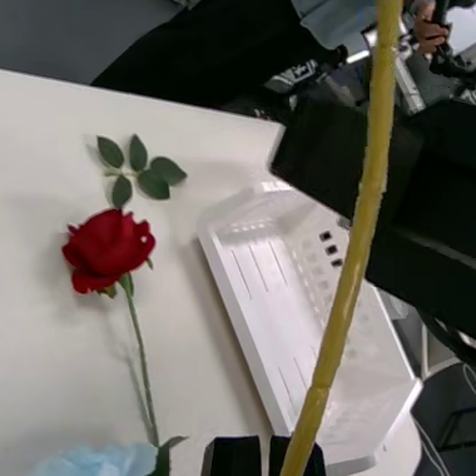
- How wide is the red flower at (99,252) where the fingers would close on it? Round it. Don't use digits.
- Eight centimetres
